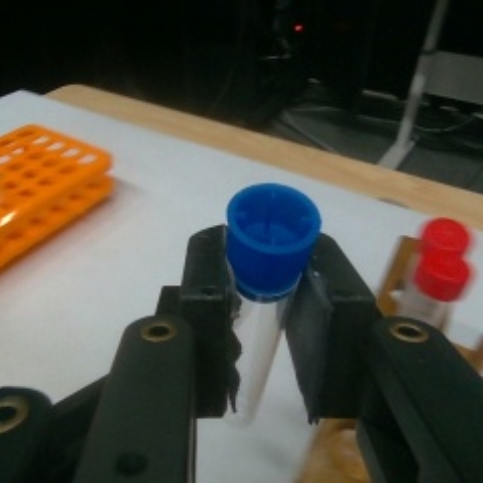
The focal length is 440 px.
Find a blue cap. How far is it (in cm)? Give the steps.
Location: (272, 216)
Opposite edges: (270, 299), (276, 185)
Apparent span = √((276 − 270)² + (299 − 185)²) = 114 px
Physical span ≈ 2.3 cm
Depth = focal length × physical span / apparent span = 440 × 2.3 / 114 = 8.9 cm
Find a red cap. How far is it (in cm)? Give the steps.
Location: (441, 274)
Opposite edges: (430, 296), (450, 256)
Apparent span = √((450 − 430)² + (296 − 256)²) = 45 px
Physical span ≈ 1.8 cm
Depth = focal length × physical span / apparent span = 440 × 1.8 / 45 = 17.6 cm
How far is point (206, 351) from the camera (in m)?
0.078
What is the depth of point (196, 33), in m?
1.532
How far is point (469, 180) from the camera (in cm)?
157.8
